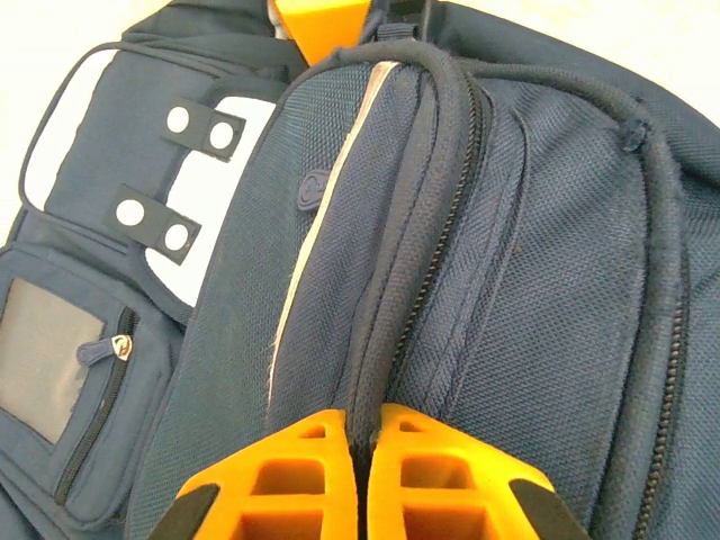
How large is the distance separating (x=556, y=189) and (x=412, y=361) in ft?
0.181

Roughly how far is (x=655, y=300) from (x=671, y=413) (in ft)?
0.080

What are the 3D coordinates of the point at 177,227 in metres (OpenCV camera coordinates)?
(-0.094, -0.021, 0.231)

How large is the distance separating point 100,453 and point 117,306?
0.257ft

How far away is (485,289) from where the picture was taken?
98 mm

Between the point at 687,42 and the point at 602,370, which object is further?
the point at 687,42

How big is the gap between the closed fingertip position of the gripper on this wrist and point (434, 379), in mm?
19

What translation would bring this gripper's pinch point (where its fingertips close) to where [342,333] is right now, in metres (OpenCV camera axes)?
(-0.004, -0.018, 0.011)

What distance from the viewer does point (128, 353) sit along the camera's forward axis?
23.6 centimetres

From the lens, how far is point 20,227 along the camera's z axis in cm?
28.5

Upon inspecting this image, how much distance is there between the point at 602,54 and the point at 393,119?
0.202 m

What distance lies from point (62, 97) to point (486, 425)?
318 millimetres

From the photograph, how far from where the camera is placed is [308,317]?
0.104 metres

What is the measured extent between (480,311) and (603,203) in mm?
43

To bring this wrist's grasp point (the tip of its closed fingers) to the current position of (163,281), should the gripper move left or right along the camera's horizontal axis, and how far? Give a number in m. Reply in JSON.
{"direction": "left", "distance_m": 0.102}

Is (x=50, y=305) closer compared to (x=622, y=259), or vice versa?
(x=622, y=259)

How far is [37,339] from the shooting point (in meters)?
0.265

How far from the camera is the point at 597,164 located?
0.360ft

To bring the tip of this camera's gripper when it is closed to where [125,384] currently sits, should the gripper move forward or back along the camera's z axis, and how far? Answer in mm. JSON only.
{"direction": "forward", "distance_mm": 141}

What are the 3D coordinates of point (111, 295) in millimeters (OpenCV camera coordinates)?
(-138, 16, 246)

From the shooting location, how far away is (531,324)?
10.0 centimetres

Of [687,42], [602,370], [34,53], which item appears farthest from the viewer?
[34,53]

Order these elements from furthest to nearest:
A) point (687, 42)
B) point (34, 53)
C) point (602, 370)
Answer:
point (34, 53) → point (687, 42) → point (602, 370)

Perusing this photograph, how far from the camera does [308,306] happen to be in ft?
0.340

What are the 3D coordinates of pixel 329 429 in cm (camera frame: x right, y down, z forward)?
(-0.5, 2.9, 8.0)

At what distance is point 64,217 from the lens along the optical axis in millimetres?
260
